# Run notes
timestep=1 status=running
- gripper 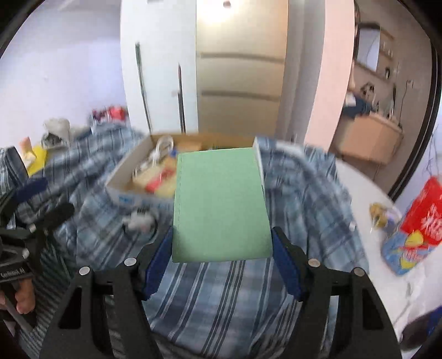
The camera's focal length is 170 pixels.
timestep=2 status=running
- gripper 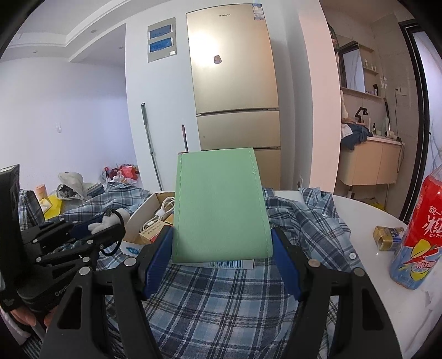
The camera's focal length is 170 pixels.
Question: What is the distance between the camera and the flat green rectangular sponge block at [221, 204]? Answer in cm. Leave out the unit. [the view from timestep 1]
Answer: 12.5

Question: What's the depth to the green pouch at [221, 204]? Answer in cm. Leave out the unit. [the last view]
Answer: 12.4

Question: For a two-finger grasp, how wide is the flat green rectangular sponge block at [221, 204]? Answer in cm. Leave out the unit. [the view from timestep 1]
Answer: 6.8

